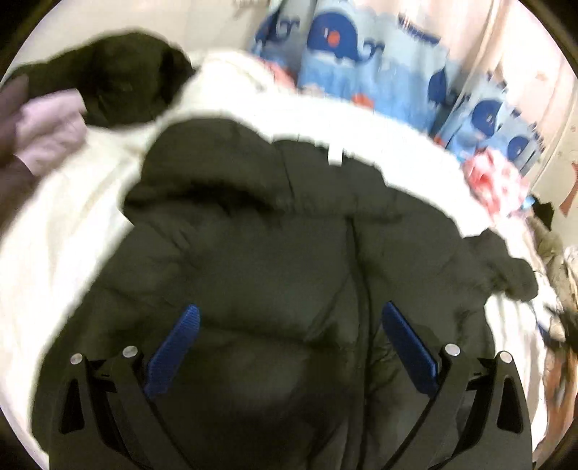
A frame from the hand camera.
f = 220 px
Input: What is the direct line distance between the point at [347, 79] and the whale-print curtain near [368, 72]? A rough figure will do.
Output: 0.10 meters
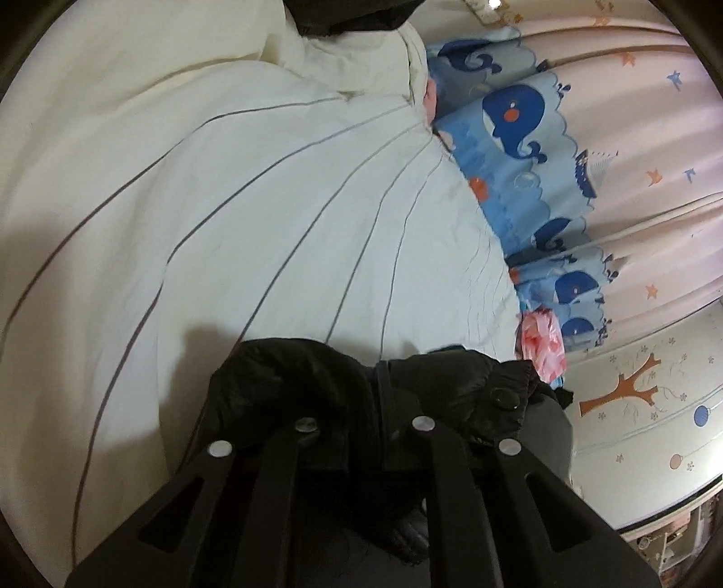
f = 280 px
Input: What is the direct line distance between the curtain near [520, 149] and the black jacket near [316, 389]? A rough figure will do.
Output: 0.98 meters
